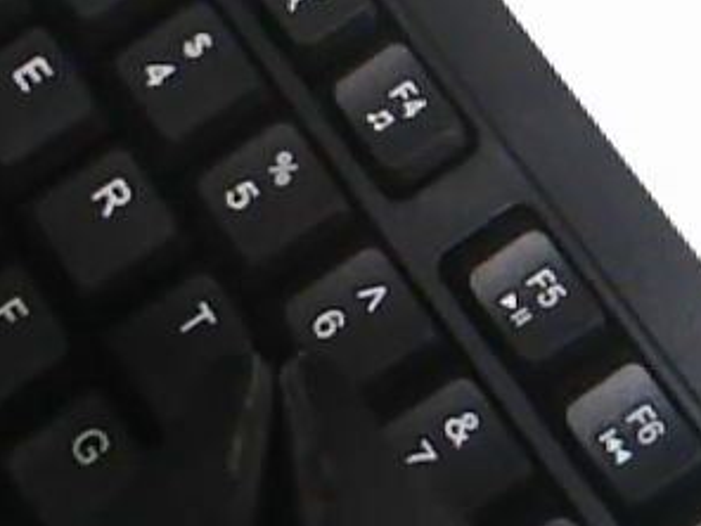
<question>how about the spot at pixel x=687, y=129, is it farther than 7 cm from the camera</question>
<answer>Yes.</answer>
<question>What depth does the camera see the spot at pixel x=685, y=465 at?</question>
<answer>14 cm.</answer>
<question>What's the depth to the spot at pixel x=304, y=342?</question>
<answer>14 cm.</answer>
<question>what's the real distance the spot at pixel x=685, y=389 to the spot at pixel x=441, y=441</question>
<answer>3 cm.</answer>
